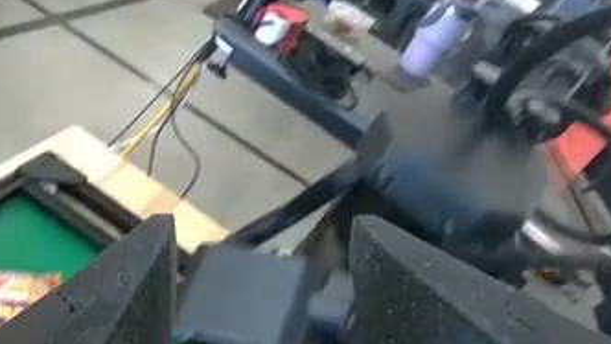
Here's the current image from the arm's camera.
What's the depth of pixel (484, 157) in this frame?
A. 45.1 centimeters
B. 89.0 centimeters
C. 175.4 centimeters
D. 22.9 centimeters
D
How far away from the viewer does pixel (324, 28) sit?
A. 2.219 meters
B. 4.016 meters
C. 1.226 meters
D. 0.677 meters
C
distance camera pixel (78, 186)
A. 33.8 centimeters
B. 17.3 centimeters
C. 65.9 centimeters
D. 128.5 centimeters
C
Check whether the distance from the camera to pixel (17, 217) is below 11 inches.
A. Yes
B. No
B
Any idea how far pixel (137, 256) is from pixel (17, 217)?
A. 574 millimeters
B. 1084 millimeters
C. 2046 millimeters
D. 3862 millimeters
A
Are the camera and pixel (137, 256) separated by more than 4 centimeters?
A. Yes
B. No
A
